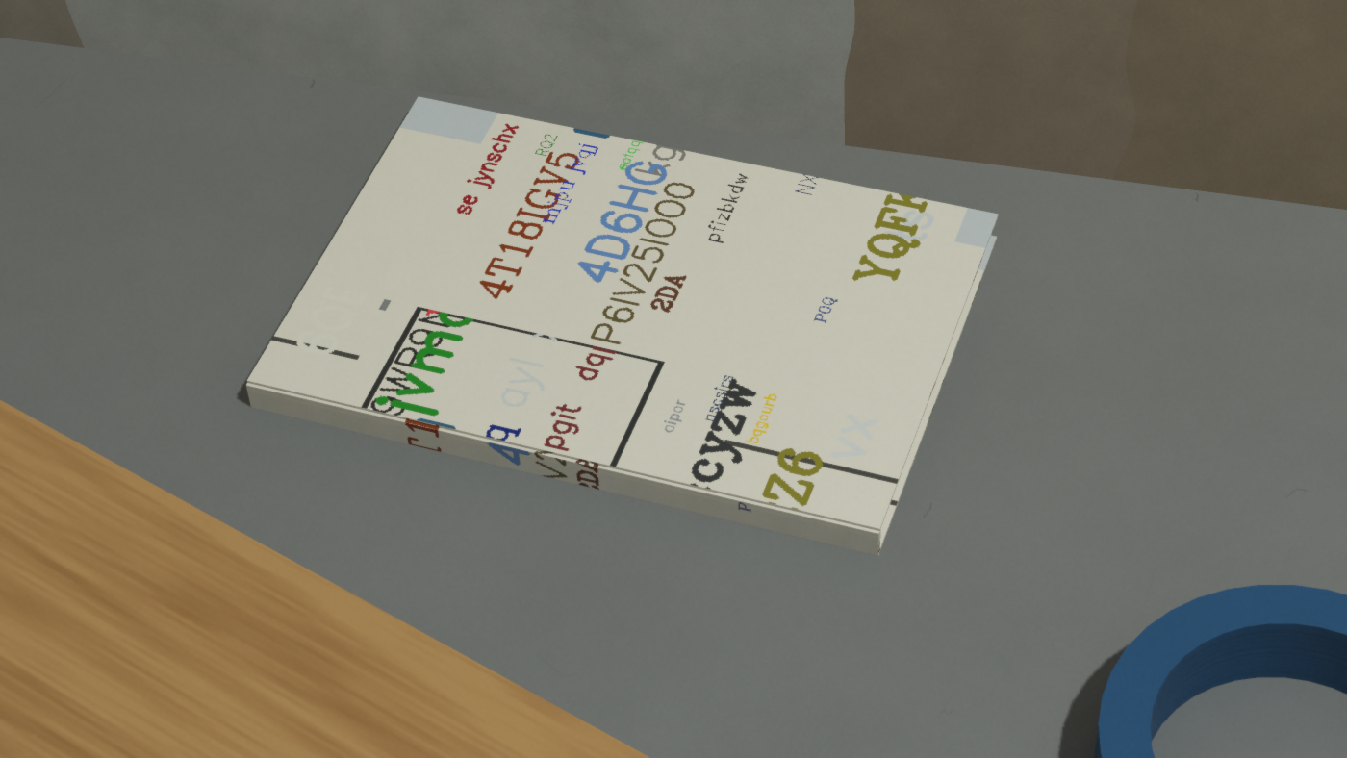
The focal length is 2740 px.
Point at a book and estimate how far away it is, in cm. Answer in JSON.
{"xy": [635, 320], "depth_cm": 83.9}
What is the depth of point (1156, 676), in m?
0.724
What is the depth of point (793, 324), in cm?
83.6
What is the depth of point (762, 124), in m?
1.197
